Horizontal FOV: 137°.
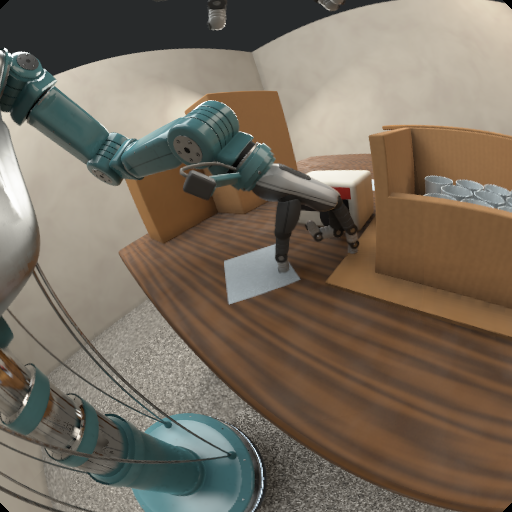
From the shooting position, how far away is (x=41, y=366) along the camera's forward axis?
1.028 meters

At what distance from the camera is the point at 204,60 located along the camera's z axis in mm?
1532

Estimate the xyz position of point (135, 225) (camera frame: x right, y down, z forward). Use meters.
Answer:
(-1.001, -0.253, 1.576)

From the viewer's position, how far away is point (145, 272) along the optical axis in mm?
435

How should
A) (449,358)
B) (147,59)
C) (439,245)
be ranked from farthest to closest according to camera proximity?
1. (147,59)
2. (439,245)
3. (449,358)

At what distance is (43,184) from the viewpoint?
954 mm

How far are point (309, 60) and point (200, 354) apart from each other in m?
2.633

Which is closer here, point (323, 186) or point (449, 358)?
point (449, 358)

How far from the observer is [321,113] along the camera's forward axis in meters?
1.890

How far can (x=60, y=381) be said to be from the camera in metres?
1.008

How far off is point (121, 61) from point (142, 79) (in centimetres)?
29.6

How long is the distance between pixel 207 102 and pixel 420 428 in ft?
1.225

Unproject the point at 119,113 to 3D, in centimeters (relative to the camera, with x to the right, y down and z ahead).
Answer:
(-111.0, -115.9, 122.0)

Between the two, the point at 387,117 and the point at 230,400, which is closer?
the point at 230,400

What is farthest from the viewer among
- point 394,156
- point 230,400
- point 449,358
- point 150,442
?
point 230,400

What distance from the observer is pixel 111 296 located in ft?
4.980

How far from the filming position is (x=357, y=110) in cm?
161.0

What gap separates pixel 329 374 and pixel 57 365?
2.283m

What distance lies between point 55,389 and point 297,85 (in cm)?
280.7

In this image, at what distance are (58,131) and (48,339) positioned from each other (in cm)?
190.9

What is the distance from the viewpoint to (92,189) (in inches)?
49.47

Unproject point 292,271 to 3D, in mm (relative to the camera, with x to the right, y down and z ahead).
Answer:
(51, 22, 298)

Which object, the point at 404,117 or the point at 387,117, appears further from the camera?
the point at 387,117
